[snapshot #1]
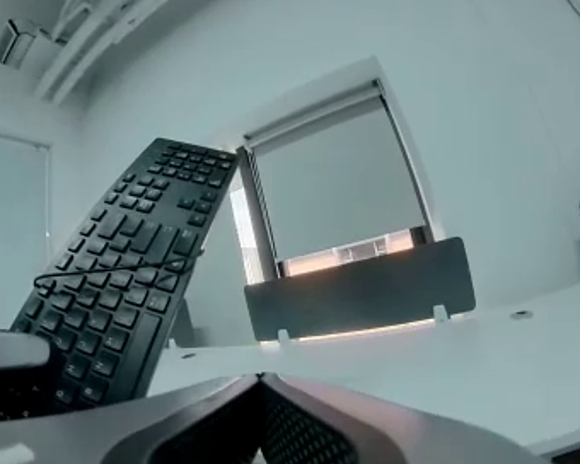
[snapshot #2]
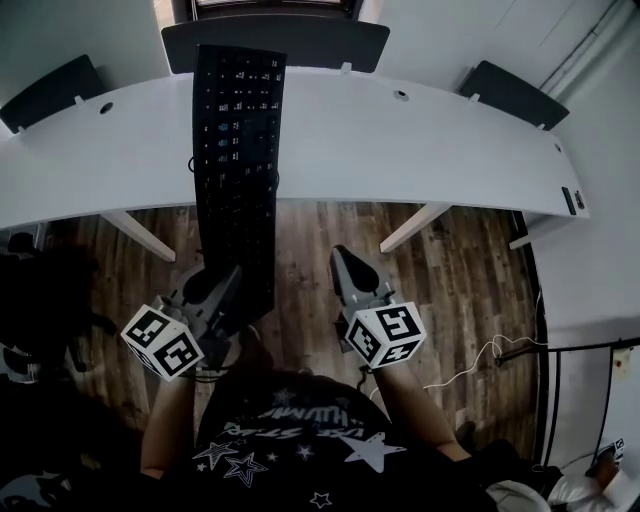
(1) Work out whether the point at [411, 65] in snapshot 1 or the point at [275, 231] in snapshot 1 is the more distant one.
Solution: point at [275, 231] in snapshot 1
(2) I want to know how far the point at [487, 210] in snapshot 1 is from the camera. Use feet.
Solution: 2.4
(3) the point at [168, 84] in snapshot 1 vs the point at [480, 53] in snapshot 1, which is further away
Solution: point at [168, 84] in snapshot 1
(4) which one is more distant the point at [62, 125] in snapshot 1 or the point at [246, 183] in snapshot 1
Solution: point at [62, 125] in snapshot 1
